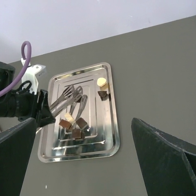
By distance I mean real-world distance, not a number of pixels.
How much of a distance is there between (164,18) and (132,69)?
254mm

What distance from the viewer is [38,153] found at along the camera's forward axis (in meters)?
0.49

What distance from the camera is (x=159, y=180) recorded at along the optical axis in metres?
0.10

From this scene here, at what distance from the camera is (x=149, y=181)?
0.11 m

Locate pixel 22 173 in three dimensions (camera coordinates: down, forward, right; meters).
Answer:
(0.056, 0.112, -0.055)

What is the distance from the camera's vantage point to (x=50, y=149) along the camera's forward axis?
492 millimetres

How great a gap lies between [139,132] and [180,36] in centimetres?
57.3

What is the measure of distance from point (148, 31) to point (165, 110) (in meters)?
0.35

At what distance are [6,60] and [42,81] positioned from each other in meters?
0.32

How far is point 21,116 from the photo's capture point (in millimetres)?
384

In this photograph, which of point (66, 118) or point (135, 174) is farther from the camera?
point (66, 118)

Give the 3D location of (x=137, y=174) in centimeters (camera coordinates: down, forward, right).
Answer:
(18.5, 38.7, 9.5)

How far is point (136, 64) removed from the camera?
57.1 centimetres

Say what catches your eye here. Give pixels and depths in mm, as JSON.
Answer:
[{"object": "steel tray", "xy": [114, 122], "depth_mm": 473}]

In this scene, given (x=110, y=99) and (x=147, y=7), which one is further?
(x=147, y=7)

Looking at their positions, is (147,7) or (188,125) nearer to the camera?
(188,125)

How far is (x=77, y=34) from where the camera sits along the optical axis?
69.2cm

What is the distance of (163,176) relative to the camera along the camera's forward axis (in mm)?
91
